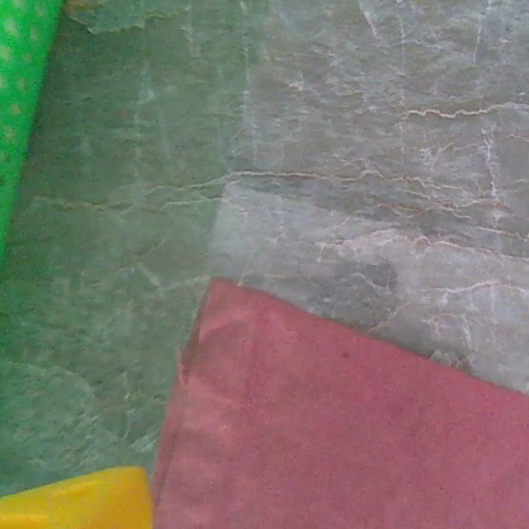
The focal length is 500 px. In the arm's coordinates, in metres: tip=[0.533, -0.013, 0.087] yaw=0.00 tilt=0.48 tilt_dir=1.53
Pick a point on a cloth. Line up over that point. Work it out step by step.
Cloth: pixel (334, 463)
Where the gripper would land: (339, 404)
Offset right in the picture ≈ -0.002 m
Offset up in the picture ≈ -0.019 m
Picture right, in the arm's axes = (cos(yaw), sin(yaw)) = (cos(0.00), sin(0.00)) = (1.000, 0.000)
Picture up, in the arm's axes = (-sin(yaw), cos(yaw)) = (0.000, 1.000)
Move = offset right × picture right + offset up × picture up = -0.002 × (1.000, 0.000) + (-0.019) × (0.000, 1.000) = (-0.002, -0.019) m
Target = tip + move = (0.533, -0.013) + (-0.002, -0.019) = (0.531, -0.032) m
Distance to move = √((-0.002)² + (-0.019)²) = 0.019 m
Lined up before the move (within 0.02 m)? 0.019 < 0.02, so yes
